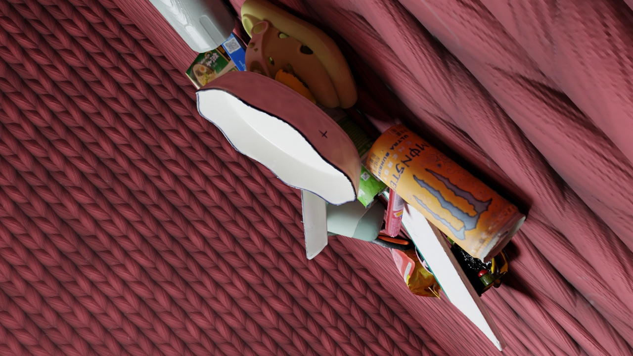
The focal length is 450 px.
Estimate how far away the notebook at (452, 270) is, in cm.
59.8
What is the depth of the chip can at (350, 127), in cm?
58.6
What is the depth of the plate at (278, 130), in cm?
49.7
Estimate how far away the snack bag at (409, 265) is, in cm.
97.7
